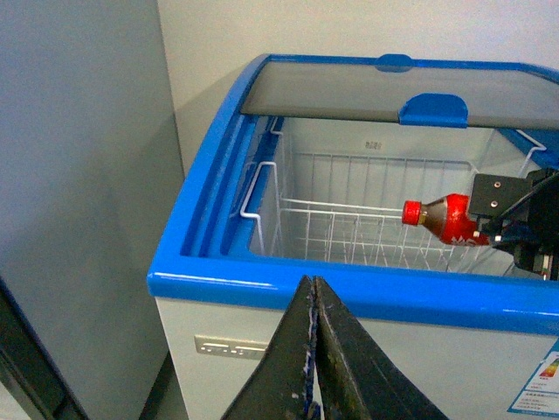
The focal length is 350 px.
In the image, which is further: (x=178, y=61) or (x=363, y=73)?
(x=178, y=61)

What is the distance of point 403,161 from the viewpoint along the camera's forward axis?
74.5cm

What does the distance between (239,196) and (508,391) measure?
0.303m

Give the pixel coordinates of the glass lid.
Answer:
(348, 87)

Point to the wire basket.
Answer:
[341,222]

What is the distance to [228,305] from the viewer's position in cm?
27.2

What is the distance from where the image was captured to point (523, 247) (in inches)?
10.82

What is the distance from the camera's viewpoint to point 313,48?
0.713 metres

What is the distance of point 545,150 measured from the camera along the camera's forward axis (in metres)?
0.516

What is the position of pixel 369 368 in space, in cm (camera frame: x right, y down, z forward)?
(1.7, 2.9, 6.6)

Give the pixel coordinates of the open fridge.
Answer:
[263,281]

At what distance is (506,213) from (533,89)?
0.420 metres

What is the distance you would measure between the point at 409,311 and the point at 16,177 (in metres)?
0.477

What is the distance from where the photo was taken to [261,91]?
1.678 feet

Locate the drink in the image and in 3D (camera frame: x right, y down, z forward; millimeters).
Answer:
(444, 219), at (166, 4, 350)

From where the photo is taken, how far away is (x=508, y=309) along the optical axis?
9.30 inches

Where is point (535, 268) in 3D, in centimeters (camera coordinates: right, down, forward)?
(20.2, 4.1, 27.1)

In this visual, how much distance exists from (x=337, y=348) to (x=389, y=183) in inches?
29.53

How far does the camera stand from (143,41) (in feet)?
2.220

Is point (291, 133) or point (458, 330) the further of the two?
point (291, 133)

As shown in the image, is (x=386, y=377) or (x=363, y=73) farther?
(x=363, y=73)
